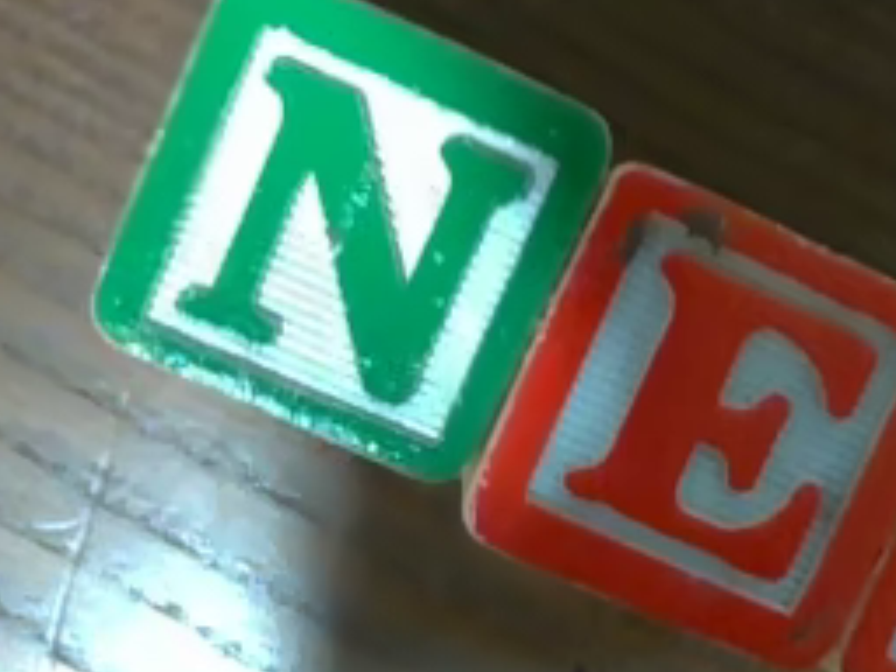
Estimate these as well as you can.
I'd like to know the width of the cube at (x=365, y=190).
2.9 centimeters

